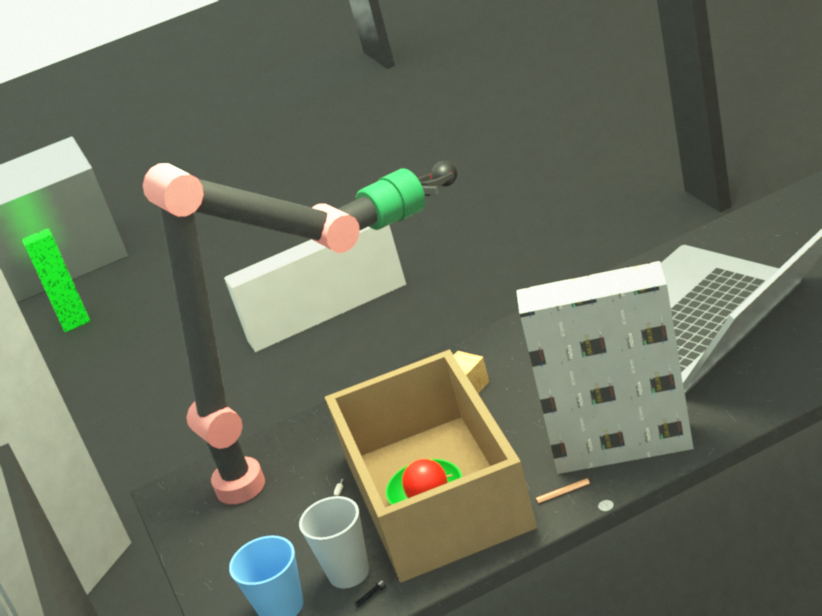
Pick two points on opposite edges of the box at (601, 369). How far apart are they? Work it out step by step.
Real span ≈ 19.1 cm
Edges: (537, 382), (677, 354)
Span in pixels = √((677 − 537)² + (382 − 354)²) = 143 px
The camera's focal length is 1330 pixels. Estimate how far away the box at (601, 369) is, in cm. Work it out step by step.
Depth = focal length × real span / span in pixels = 1330 × 19.1 / 143 = 177.6 cm
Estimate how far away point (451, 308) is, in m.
3.48
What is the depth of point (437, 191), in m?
2.00
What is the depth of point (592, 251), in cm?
354.6
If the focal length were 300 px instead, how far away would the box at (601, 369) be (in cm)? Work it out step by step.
Depth = focal length × real span / span in pixels = 300 × 19.1 / 143 = 40.1 cm
